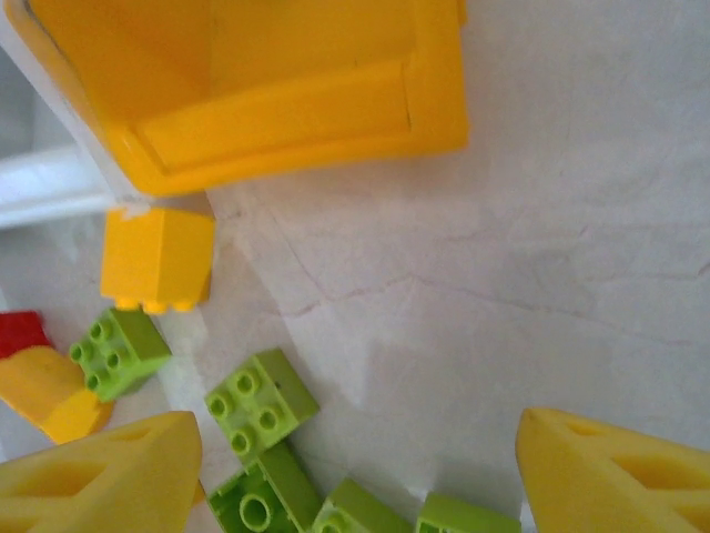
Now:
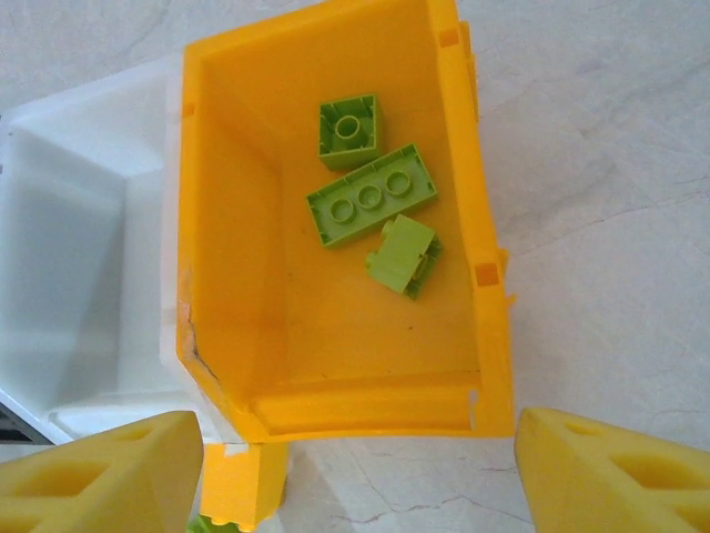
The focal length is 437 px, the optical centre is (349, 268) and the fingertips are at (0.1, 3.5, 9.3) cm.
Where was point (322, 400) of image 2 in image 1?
[220, 110]
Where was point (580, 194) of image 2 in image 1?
out of view
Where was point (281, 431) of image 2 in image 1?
[176, 169]
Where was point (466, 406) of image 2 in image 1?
[402, 87]
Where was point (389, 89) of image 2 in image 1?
out of view
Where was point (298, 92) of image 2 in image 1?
out of view
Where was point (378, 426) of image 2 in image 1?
[293, 145]
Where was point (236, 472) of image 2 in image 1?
[136, 236]
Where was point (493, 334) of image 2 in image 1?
out of view
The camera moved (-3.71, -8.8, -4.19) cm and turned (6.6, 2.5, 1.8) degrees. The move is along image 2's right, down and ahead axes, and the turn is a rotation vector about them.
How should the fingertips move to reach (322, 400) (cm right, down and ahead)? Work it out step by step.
In image 1: (220, 110)
Lens distortion: small
With the camera's turn undone = (220, 110) rotated by (-6.6, -2.5, -1.8) degrees = (200, 167)
Disparity in y = 167 - 400 = -233 px
Pixels from centre = 167 - 268 = -101 px
Depth = (focal length * move down - pixels from centre * move ahead) / disparity = (437 * (-8.8) - (-101) * (-4.19)) / (-233) = (-3845.6 - 423.19) / (-233) = -4268.79 / (-233) = 18.3 cm
Right of the camera = (x - centre x) * depth / focal length = (322 - 349) * 18.3 / 437 = -1.1 cm
Down from the camera = (y - centre y) * depth / focal length = (400 - 268) * 18.3 / 437 = 5.5 cm
Offset = (right, down, depth) - fingertips = (-1.1, 5.5, 18.3) - (0.1, 3.5, 9.3) = (-1.2, 2.0, 9.0) cm
Would the fingertips close on that exact spot? no
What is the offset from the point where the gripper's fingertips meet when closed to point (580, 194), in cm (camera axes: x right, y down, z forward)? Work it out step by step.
In image 1: out of view, so can't triangulate
Depth by eye ≈ 20.8 cm
Right of the camera = (x - centre x) * depth / focal length = (580 - 349) * 20.8 / 437 = 11.0 cm
Down from the camera = (y - centre y) * depth / focal length = (194 - 268) * 20.8 / 437 = -3.5 cm
Offset = (right, down, depth) - fingertips = (11.0, -3.5, 20.8) - (0.1, 3.5, 9.3) = (10.9, -7.0, 11.5) cm
Would the fingertips close on that exact spot? no
